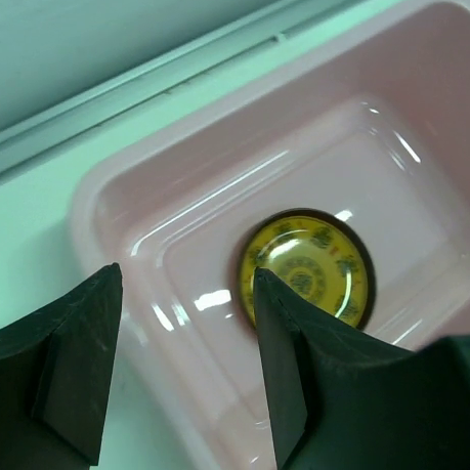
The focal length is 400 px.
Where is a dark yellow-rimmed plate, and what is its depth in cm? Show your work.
Location: (309, 247)
Endpoints: (239, 265), (374, 270)
Size in the image = √((374 − 239)² + (270 − 265)²) = 135 px
Real size ≈ 14.4 cm
Distance from the camera = focal length × real size / size in the image = 400 × 14.4 / 135 = 42.7 cm
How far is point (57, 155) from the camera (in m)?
0.42
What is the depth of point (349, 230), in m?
0.43
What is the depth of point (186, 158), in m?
0.33
